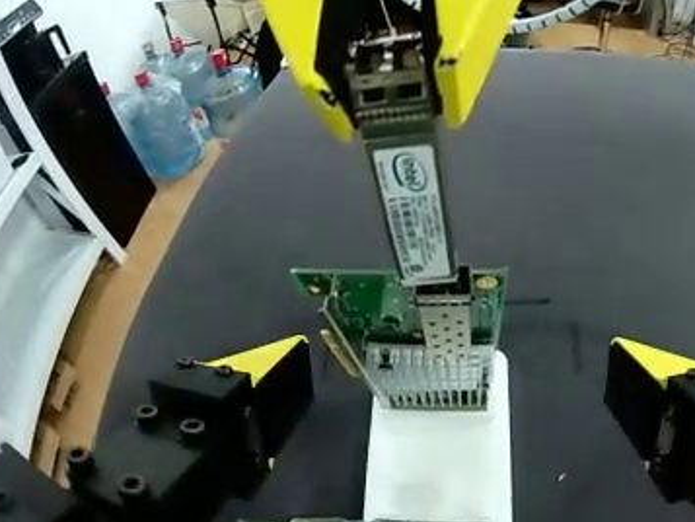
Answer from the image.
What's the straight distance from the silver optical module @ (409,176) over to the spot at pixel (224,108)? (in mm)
1497 mm
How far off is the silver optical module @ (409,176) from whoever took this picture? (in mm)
86 mm
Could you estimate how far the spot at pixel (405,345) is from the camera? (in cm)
15.3 cm
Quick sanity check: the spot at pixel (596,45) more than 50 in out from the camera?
yes
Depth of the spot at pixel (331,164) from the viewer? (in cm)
38.5 cm
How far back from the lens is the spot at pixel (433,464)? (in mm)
206 mm
